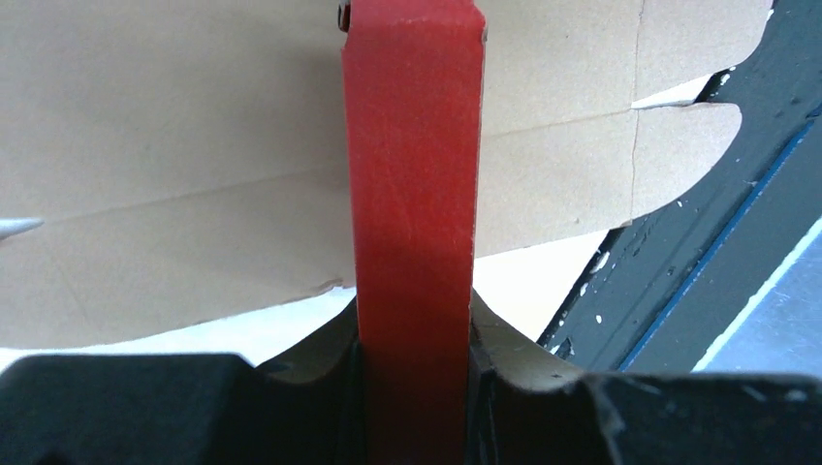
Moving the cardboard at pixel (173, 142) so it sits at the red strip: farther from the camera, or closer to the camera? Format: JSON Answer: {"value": "closer"}
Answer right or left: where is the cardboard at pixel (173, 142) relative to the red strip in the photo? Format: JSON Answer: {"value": "left"}
